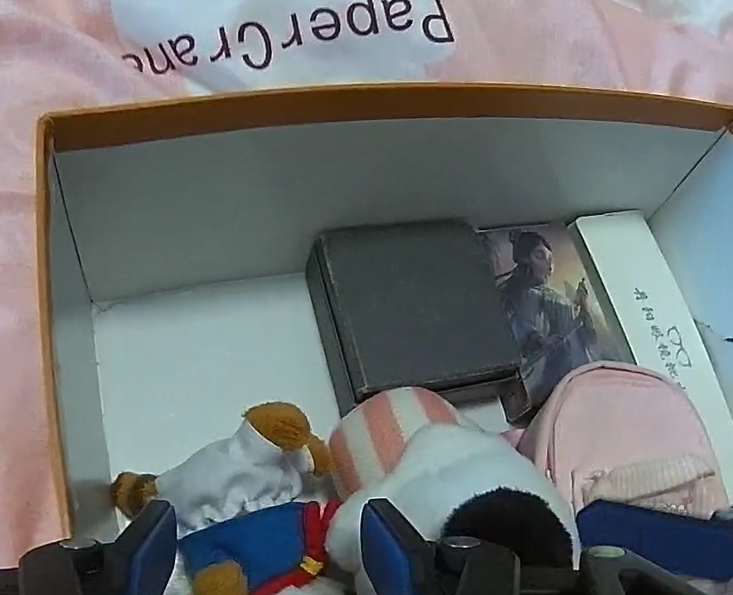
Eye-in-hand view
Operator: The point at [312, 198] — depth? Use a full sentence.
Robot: Along the camera's viewing axis, the point at [312, 198] is 25.5 cm out.
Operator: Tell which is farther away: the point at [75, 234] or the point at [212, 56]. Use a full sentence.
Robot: Comparing the point at [75, 234] with the point at [212, 56], the object at greater depth is the point at [212, 56].
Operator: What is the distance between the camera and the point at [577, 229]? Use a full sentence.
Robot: Seen from the camera, the point at [577, 229] lies at a depth of 32.2 cm.
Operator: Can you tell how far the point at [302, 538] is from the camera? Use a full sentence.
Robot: The point at [302, 538] lies at roughly 18.6 cm from the camera.
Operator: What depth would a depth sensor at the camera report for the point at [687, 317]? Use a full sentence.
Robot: The range from the camera to the point at [687, 317] is 31.5 cm.
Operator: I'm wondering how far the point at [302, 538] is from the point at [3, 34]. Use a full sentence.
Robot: The distance separating the point at [3, 34] and the point at [302, 538] is roughly 28.3 cm.
